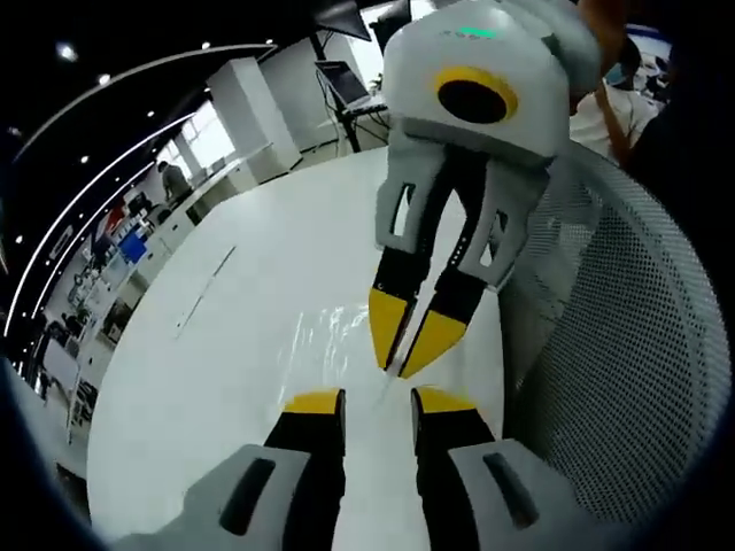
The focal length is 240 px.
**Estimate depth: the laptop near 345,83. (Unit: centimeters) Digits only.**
74.0

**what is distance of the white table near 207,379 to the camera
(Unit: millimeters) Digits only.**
293

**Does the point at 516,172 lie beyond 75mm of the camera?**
Yes.

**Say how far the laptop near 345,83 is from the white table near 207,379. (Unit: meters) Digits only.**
1.049

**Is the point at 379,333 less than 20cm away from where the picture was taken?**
Yes.

